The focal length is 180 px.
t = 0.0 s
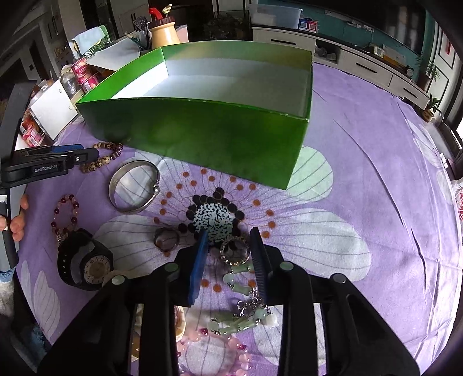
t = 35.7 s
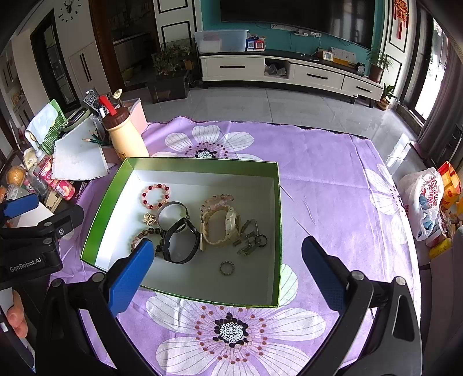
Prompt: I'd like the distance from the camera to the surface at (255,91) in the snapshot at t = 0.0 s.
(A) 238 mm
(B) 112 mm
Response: A

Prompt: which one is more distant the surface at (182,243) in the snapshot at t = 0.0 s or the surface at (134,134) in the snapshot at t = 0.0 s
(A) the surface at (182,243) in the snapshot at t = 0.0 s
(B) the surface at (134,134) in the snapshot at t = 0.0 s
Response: B

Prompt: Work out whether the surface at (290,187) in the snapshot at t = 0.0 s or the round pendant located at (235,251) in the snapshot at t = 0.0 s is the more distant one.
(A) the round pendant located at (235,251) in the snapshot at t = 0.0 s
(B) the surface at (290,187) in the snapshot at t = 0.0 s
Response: B

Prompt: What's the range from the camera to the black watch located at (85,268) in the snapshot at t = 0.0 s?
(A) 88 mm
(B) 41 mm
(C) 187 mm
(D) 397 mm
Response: A

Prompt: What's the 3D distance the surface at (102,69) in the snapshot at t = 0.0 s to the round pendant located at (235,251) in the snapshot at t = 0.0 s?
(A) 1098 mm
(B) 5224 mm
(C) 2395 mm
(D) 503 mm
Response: D

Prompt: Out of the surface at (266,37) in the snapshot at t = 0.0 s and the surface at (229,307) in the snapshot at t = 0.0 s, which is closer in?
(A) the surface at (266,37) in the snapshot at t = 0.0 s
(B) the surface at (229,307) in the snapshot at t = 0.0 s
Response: B

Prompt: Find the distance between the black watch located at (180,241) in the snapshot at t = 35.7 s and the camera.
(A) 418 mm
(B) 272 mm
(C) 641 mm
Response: B

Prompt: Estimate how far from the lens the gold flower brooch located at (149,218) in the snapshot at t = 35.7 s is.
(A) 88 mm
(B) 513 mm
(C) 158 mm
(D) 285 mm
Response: D

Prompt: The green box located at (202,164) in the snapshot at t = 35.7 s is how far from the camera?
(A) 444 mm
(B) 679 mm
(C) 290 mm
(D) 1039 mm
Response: C

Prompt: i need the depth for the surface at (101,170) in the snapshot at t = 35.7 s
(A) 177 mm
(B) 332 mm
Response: B

